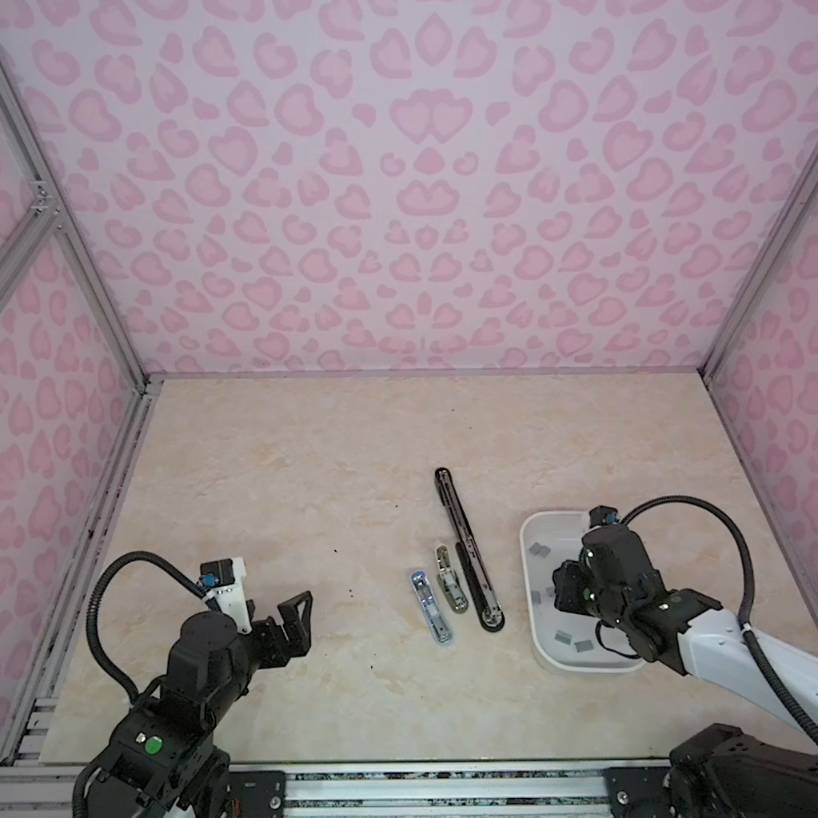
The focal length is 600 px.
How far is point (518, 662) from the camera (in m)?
0.865
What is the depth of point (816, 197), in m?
0.940
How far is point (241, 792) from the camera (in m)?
0.755
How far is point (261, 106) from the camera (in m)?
0.879
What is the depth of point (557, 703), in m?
0.832
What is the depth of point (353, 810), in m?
0.760
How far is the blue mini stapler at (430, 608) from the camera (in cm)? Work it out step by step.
Real size ≈ 11.7 cm
Edge pixels: (414, 570), (445, 645)
Apparent size = √((445 - 414)² + (645 - 570)²) = 81 px
Distance from the camera = focal length · real size / apparent size = 600 · 11.7 / 81 = 86.7 cm
